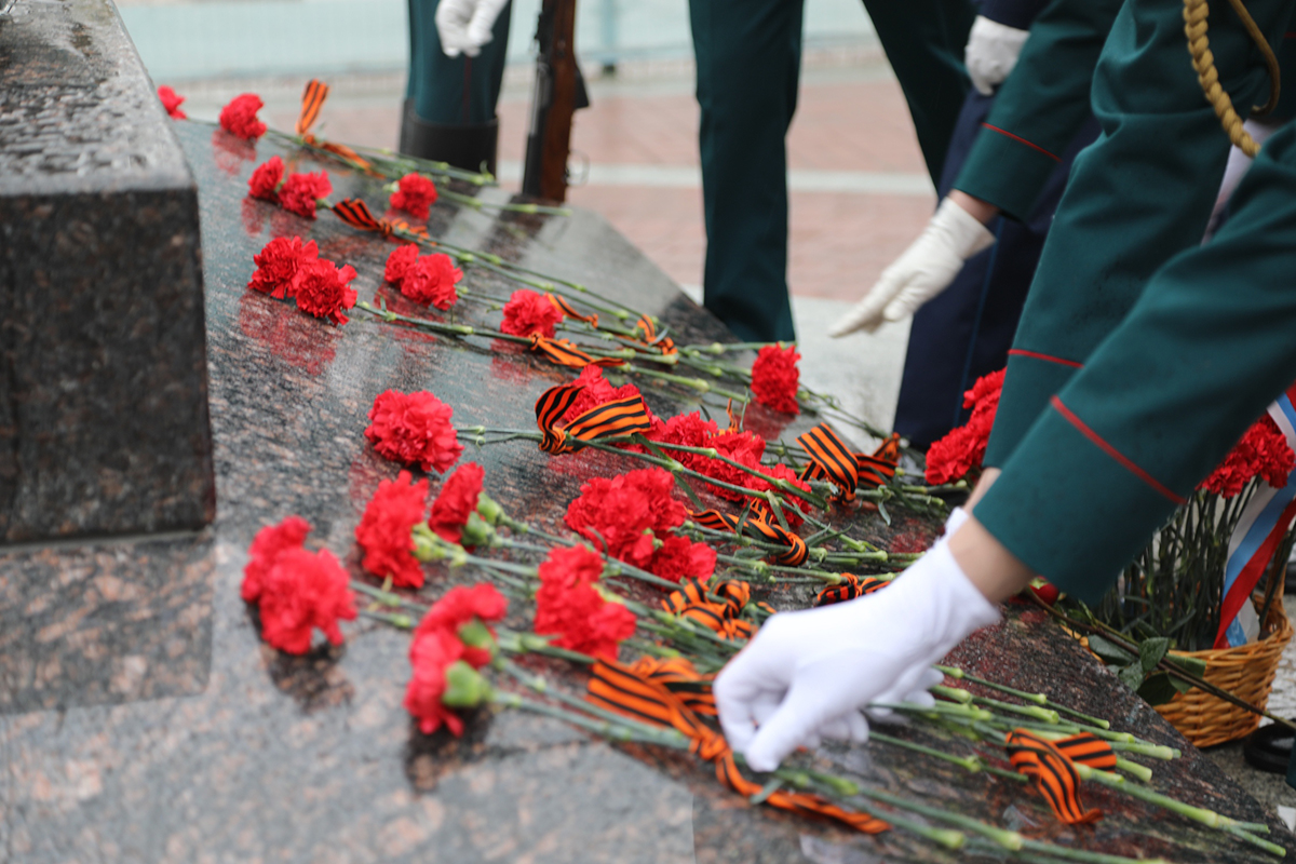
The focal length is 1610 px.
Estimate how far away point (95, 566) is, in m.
0.948
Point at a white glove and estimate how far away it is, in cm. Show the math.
Location: (845, 660)
Opposite edges: (726, 729), (974, 586)
Apparent size = √((974 - 726)² + (729 - 586)²) = 286 px
Actual size ≈ 16.2 cm
Depth = focal length · actual size / apparent size = 1610 · 16.2 / 286 = 91.2 cm
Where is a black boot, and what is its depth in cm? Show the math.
Location: (451, 143)
Opposite edges: (401, 135), (495, 149)
Apparent size = √((495 - 401)² + (149 - 135)²) = 95 px
Actual size ≈ 13.5 cm
Depth = focal length · actual size / apparent size = 1610 · 13.5 / 95 = 228.8 cm
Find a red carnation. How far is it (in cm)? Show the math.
Location: (393, 530)
Opposite edges: (391, 583), (401, 472)
Apparent size = √((401 - 391)² + (583 - 472)²) = 111 px
Actual size ≈ 6.5 cm
Depth = focal length · actual size / apparent size = 1610 · 6.5 / 111 = 94.3 cm
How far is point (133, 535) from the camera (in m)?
0.972
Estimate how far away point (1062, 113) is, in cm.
133.5
